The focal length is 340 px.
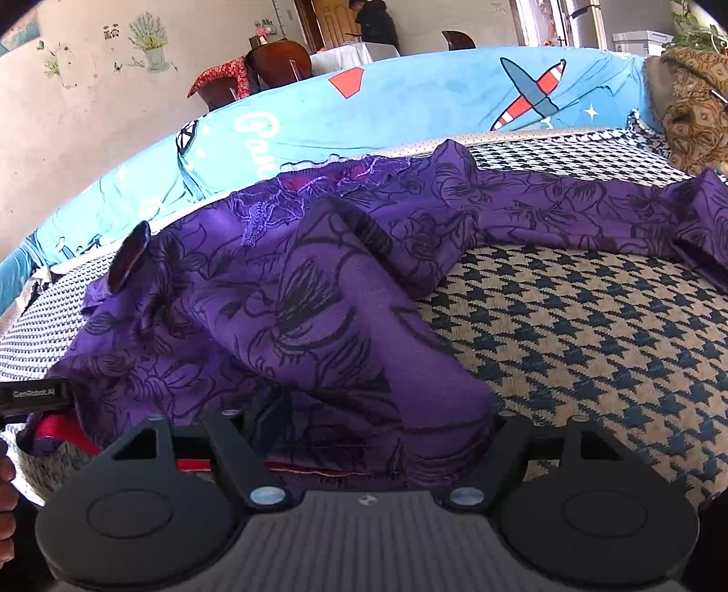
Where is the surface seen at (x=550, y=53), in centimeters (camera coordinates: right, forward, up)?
(31.0, 37.7, 44.3)

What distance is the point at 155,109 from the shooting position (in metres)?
1.328

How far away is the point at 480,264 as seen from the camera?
9.28 inches

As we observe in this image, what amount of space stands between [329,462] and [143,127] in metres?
1.940

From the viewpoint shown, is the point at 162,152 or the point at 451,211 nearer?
the point at 451,211

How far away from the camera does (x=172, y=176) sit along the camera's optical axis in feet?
1.781

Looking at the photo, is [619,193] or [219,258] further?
[219,258]

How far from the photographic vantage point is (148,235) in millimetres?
309

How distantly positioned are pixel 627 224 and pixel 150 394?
1.243 ft

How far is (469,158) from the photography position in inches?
13.29

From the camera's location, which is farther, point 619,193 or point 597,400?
point 619,193

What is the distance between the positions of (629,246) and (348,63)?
1.933 m

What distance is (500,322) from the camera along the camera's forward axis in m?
0.188

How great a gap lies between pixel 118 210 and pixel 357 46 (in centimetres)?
163.5

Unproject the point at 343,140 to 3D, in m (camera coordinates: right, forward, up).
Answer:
(-0.037, 0.494, 0.283)

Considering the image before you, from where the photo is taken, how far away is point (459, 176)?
321 mm

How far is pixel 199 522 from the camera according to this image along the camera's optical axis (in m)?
0.045
